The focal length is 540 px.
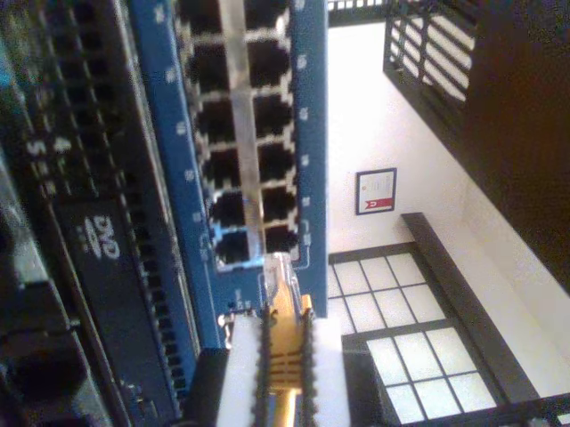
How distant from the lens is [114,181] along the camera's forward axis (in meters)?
0.132

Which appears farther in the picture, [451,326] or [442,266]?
[442,266]

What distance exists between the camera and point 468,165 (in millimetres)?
419

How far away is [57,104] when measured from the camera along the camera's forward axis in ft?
0.386

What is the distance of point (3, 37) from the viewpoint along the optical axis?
105 millimetres

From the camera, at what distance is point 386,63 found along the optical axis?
60.2cm

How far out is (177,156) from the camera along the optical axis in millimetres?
142

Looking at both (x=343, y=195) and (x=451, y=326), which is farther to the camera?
(x=343, y=195)

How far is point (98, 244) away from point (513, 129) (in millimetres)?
289

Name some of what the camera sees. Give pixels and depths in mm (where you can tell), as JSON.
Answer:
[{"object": "plug", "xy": [278, 271]}, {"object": "blue switch", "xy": [307, 116], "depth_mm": 143}, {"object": "cable", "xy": [283, 357]}]

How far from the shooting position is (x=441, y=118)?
18.14 inches

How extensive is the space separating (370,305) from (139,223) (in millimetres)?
4236

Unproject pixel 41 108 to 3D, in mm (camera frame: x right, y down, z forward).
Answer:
(-54, -22, 117)

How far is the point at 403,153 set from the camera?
4501mm

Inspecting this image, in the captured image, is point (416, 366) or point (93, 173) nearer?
point (93, 173)

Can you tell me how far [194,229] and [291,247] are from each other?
3.1 centimetres

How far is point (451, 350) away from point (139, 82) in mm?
3973

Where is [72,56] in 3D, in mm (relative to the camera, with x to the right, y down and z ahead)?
(-45, -32, 113)
